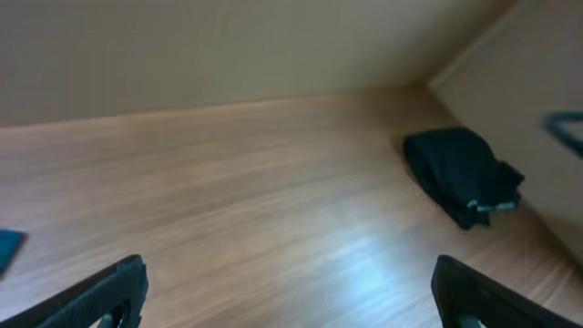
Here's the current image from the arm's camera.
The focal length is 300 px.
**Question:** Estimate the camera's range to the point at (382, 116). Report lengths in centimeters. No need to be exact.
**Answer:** Close to 79 cm.

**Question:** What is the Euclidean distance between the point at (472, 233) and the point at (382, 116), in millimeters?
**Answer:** roughly 356 mm

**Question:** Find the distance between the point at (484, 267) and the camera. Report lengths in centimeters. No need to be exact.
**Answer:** Depth: 62 cm.

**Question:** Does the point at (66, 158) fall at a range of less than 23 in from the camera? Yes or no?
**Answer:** Yes.

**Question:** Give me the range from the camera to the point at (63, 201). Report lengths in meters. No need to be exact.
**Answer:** It's roughly 0.43 m from the lens.

